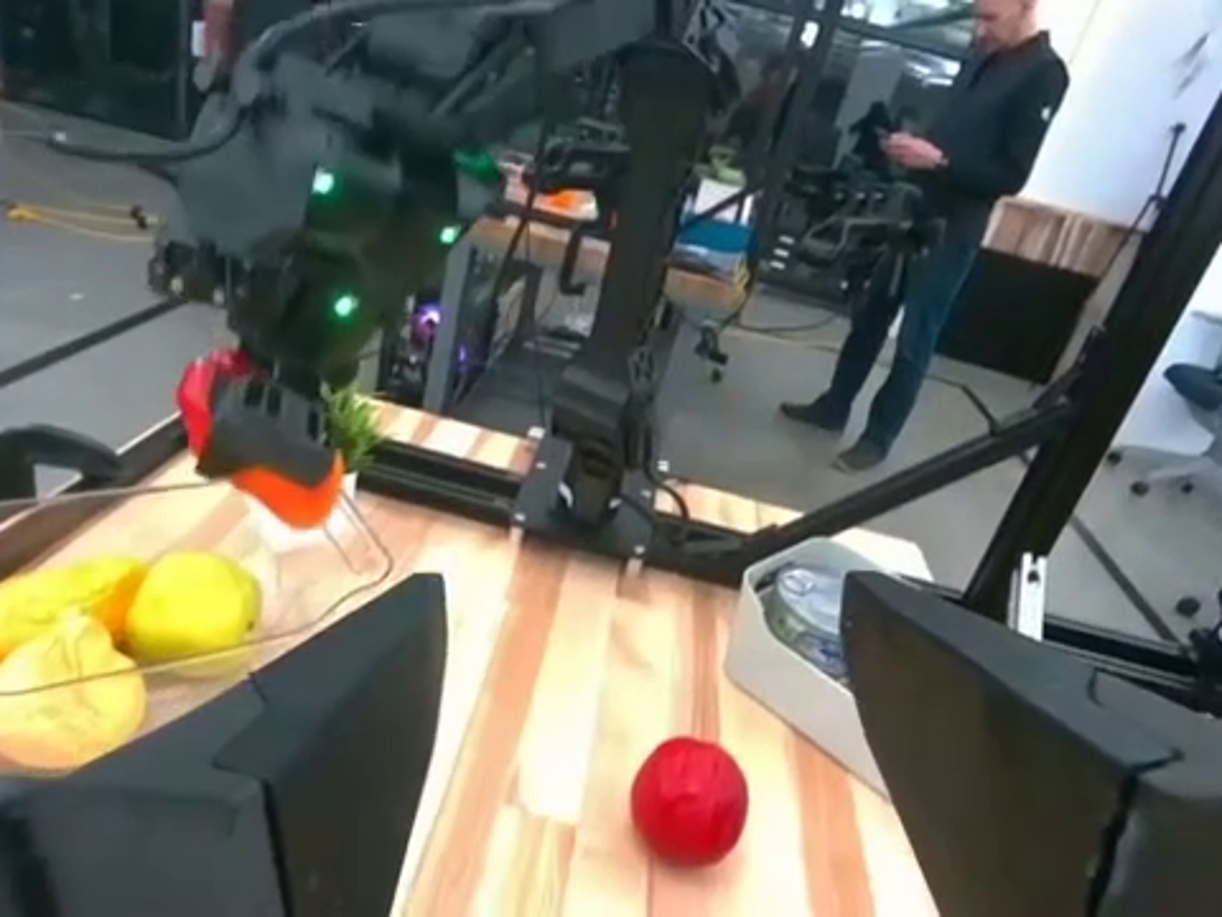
Question: How wide is the red fruit at column 691, row 798 where the fingers would close on it? Measure in inches. Leave out the unit.
Answer: 2.5

